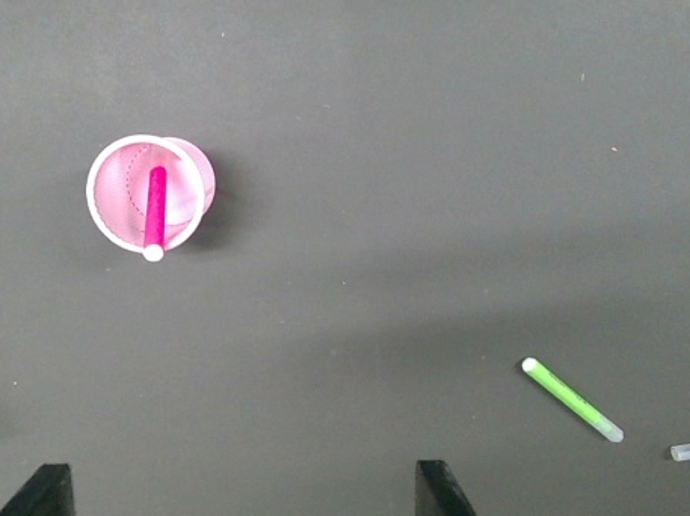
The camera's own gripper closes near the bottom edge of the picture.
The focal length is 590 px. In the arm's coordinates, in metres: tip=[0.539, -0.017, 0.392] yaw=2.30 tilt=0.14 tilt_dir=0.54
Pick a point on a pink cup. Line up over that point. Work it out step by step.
Pink cup: at (120, 175)
Spot straight below the gripper: (283, 252)
Gap right in the image ~ -0.137 m
Gap up in the image ~ 0.077 m
Image right, in the arm's axes = (cos(yaw), sin(yaw)) = (cos(2.30), sin(2.30)) = (-0.666, 0.746)
Image up, in the arm's axes = (-sin(yaw), cos(yaw)) = (-0.746, -0.666)
Move = gap right * image right + gap up * image up = -0.137 * (-0.666, 0.746) + 0.077 * (-0.746, -0.666) = (0.034, -0.153) m
Goal = tip + move = (0.539, -0.017) + (0.034, -0.153) = (0.573, -0.170) m
Distance to move = sqrt(0.034**2 + (-0.153)**2) = 0.157 m
Already lined up (within 0.02 m)? 0.157 >= 0.02, so no
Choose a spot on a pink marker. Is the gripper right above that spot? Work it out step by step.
Pink marker: at (153, 249)
Spot straight below the gripper: (283, 252)
Gap right in the image ~ -0.093 m
Gap up in the image ~ 0.024 m
Image right, in the arm's axes = (cos(yaw), sin(yaw)) = (cos(2.30), sin(2.30)) = (-0.666, 0.746)
Image up, in the arm's axes = (-sin(yaw), cos(yaw)) = (-0.746, -0.666)
Move = gap right * image right + gap up * image up = -0.093 * (-0.666, 0.746) + 0.024 * (-0.746, -0.666) = (0.044, -0.085) m
Goal = tip + move = (0.539, -0.017) + (0.044, -0.085) = (0.583, -0.102) m
Distance to move = sqrt(0.044**2 + (-0.085)**2) = 0.096 m
Lined up (within 0.02 m)? 0.096 >= 0.02, so no
